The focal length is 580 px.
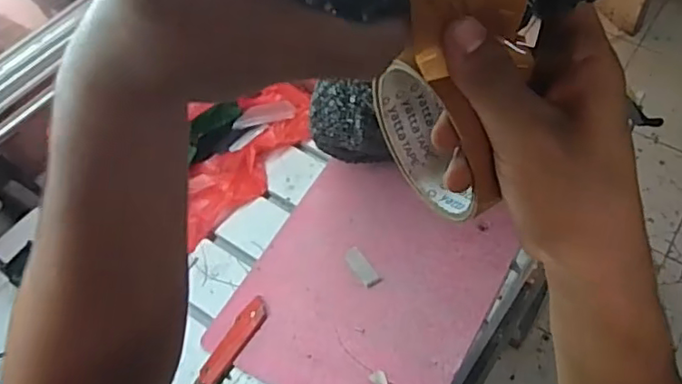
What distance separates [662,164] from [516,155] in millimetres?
1813

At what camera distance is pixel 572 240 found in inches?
9.09

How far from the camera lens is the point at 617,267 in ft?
0.76

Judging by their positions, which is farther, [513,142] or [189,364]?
[189,364]

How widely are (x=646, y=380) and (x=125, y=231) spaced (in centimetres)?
25.7

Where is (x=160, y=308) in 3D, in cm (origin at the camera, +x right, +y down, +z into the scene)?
(-9.6, 6.4, 33.5)

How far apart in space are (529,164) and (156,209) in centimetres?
17.3

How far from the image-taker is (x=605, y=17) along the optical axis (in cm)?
209.6

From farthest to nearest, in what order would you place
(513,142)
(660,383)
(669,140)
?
1. (669,140)
2. (660,383)
3. (513,142)

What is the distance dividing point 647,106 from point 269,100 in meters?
1.50

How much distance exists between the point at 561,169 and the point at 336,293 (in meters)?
0.65

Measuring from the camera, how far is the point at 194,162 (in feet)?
3.14

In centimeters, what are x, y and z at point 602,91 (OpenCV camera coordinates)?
(10.6, -4.1, 22.2)

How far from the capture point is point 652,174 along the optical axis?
5.690ft

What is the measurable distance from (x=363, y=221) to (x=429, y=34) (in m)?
0.67

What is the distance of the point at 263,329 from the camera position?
2.708ft

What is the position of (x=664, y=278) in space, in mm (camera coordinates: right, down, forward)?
(938, 250, 1551)

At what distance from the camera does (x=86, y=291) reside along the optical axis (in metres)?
0.29

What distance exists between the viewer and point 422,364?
2.489ft

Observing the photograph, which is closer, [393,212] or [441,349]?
[441,349]

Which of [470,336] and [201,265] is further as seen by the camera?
[201,265]

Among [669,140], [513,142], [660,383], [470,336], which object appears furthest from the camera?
[669,140]

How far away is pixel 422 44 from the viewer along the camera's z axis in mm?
236
